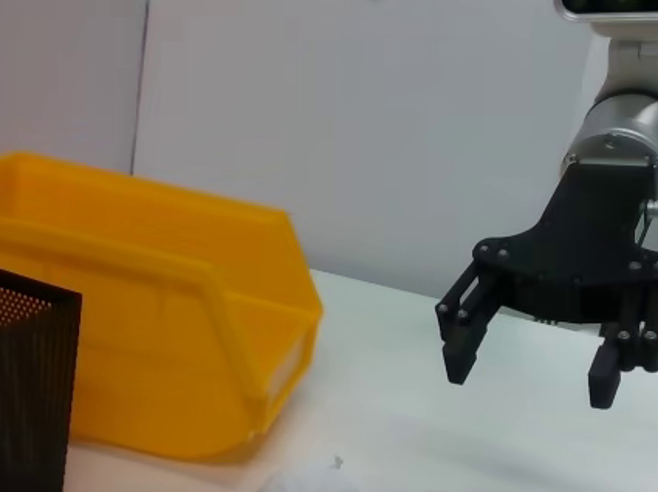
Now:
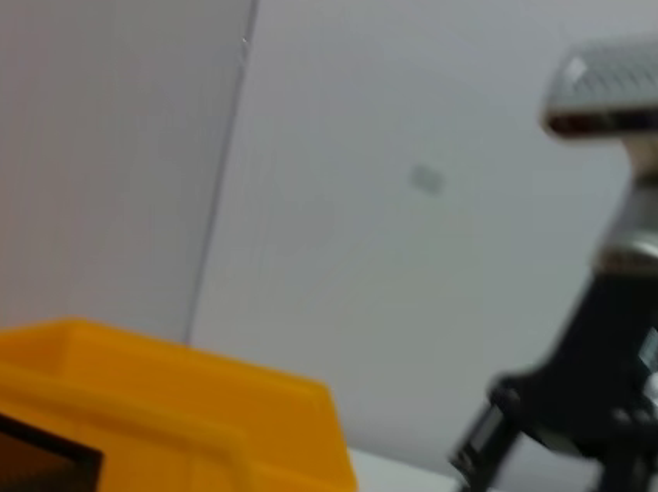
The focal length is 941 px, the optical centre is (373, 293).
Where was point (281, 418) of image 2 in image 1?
[244, 247]
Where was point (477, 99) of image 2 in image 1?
out of view
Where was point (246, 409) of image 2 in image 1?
[209, 239]
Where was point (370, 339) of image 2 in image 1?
[320, 159]
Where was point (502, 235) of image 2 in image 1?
[450, 46]
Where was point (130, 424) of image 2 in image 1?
[100, 263]
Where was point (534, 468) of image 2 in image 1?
hidden
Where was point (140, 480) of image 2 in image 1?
[115, 316]
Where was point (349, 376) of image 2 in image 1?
[300, 197]
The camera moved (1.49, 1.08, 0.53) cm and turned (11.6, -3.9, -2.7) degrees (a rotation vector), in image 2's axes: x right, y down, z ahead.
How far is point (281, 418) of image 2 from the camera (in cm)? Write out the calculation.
In image 1: (244, 247)
Lens distortion: small
Corrected for the turn = (244, 247) rotated by (-11.6, 3.9, 2.7) degrees = (306, 434)
Parallax in x = 306 - 281 = 25 px
Pixels from centre = 306 - 373 = -67 px
Depth = (focal length * move right - pixels from centre * move ahead) / parallax = (941 * 1.49 - (-67) * 0.53) / 25 = (1402.09 - (-35.51)) / 25 = 1437.6 / 25 = 57.5 cm
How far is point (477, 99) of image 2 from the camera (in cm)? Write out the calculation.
In image 1: out of view, so can't triangulate
Depth by eye ~ 85.6 cm
